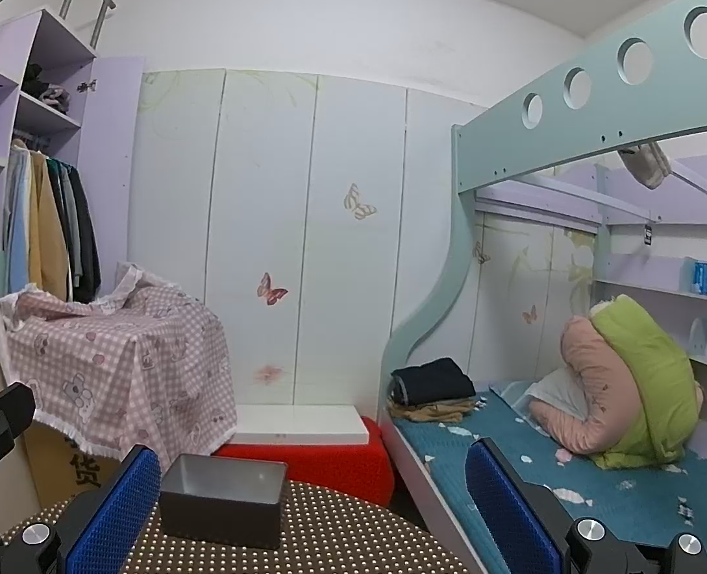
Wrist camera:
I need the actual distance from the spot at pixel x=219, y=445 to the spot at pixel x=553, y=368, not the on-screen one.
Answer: 64.6 in.
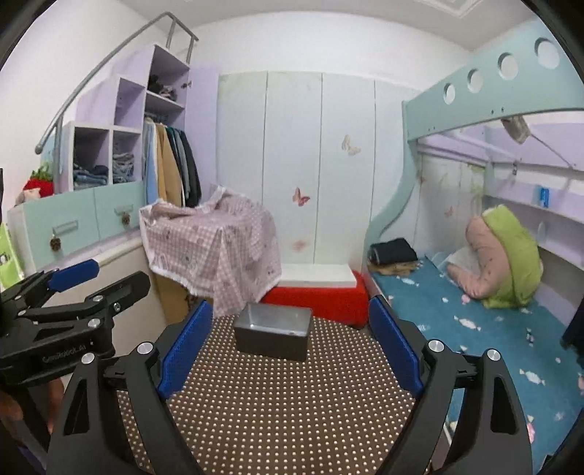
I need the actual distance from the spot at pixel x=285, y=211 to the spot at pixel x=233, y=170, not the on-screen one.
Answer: 19.1 in.
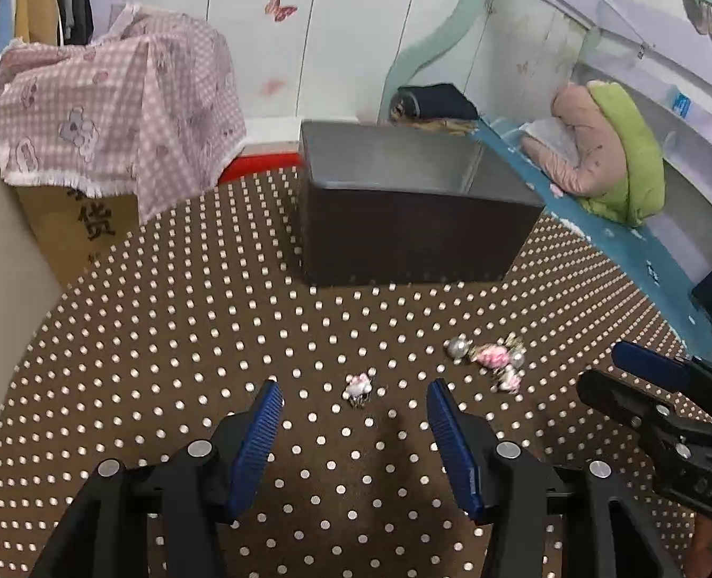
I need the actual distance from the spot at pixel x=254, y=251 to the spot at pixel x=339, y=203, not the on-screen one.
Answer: 3.1 in.
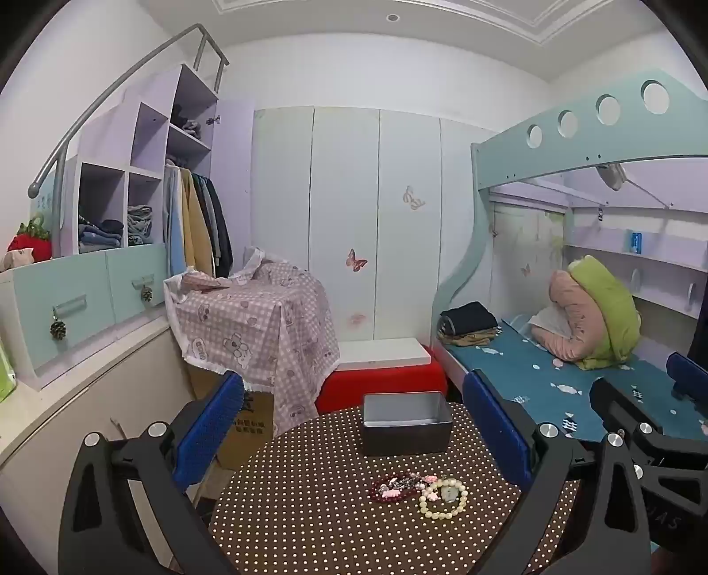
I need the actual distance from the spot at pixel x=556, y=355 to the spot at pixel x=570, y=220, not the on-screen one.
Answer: 45.4 in.
